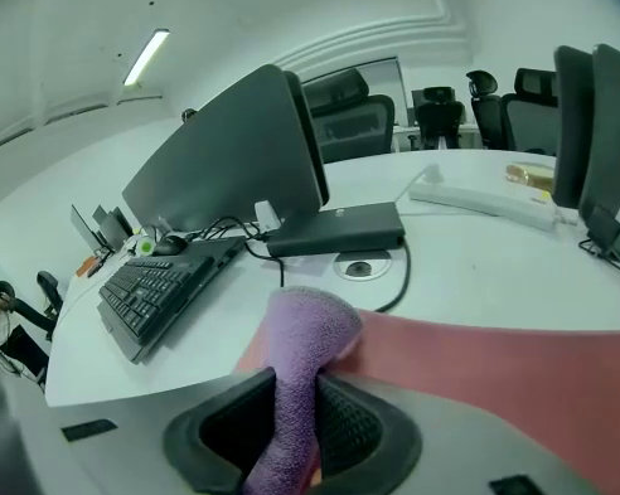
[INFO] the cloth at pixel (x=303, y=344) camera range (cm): 9
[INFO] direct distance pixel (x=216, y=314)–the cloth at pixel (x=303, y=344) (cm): 16
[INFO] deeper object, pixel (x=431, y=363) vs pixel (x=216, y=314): pixel (x=216, y=314)
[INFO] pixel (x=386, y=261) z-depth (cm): 21
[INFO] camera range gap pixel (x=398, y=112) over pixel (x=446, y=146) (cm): 71
